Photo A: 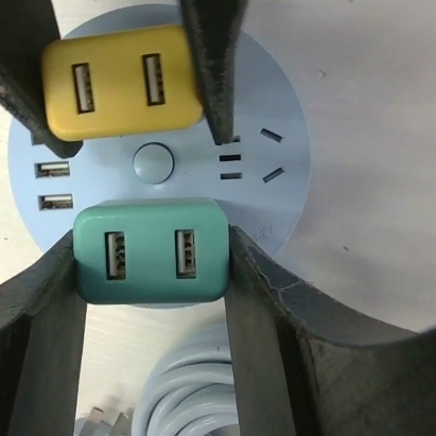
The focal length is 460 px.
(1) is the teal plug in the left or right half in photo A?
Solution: Left.
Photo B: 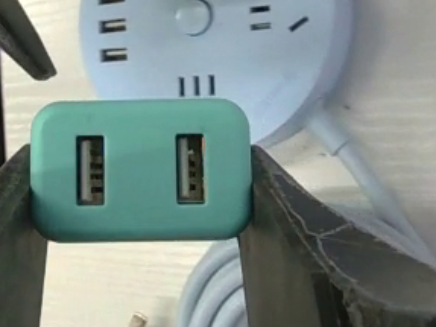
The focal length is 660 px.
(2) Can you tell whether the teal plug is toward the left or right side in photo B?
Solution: Left.
